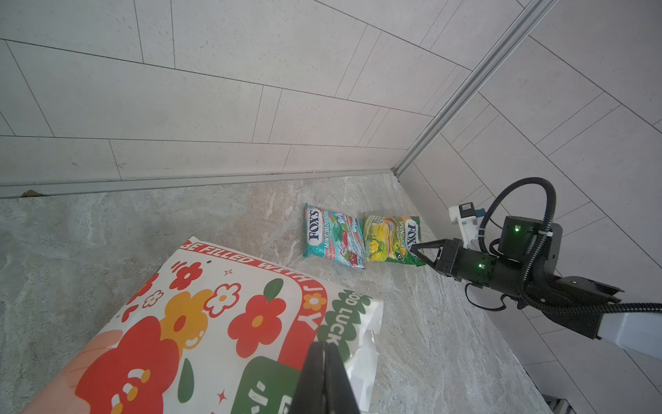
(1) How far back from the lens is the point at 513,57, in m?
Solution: 0.563
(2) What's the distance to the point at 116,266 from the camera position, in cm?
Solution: 34.3
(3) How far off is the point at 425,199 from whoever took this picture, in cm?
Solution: 79.5
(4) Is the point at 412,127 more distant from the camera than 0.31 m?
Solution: yes
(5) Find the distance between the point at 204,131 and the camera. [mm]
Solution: 426
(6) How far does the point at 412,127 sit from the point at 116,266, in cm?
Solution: 76.1
